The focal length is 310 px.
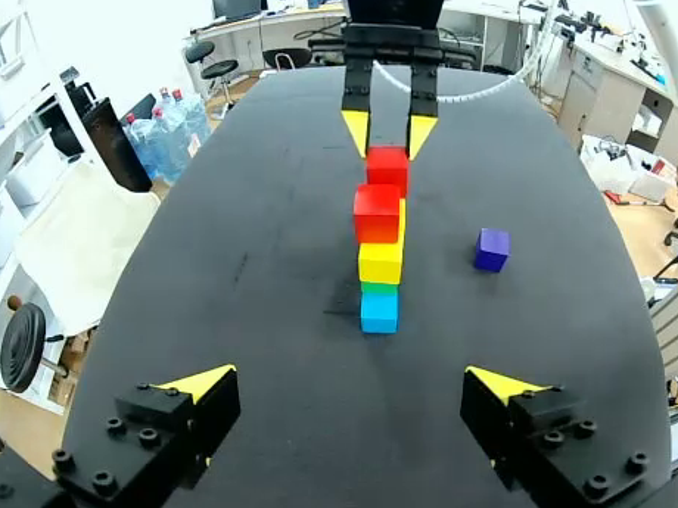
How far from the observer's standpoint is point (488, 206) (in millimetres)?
352

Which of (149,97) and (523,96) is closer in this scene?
(523,96)

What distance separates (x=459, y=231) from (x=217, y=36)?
3407mm

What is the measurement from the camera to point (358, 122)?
0.712 ft

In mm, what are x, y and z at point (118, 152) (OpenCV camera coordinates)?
(-1350, -623, 1471)

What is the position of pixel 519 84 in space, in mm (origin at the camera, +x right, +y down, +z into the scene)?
(446, -427, 594)

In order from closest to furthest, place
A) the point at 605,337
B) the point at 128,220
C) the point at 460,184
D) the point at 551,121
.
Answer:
the point at 605,337 < the point at 460,184 < the point at 551,121 < the point at 128,220

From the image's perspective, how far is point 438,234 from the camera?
332 mm

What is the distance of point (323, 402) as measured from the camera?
236mm

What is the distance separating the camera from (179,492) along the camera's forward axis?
0.605 ft

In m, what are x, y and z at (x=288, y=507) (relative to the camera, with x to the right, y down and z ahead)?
(-0.042, 0.198, 0.181)

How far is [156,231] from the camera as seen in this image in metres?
0.386

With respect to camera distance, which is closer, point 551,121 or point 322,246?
point 322,246

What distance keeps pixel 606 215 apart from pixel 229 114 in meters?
0.724

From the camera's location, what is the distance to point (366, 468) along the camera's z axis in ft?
0.649

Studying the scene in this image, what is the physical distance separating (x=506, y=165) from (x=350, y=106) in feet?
0.997

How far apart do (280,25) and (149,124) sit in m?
1.742

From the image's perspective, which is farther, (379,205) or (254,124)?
(254,124)

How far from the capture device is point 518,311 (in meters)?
0.264

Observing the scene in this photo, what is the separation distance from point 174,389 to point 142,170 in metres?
2.148

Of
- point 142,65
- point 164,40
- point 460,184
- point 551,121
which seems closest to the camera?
point 460,184

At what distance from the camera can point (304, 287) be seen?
1.009 ft

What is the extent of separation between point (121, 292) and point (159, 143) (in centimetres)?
166.8
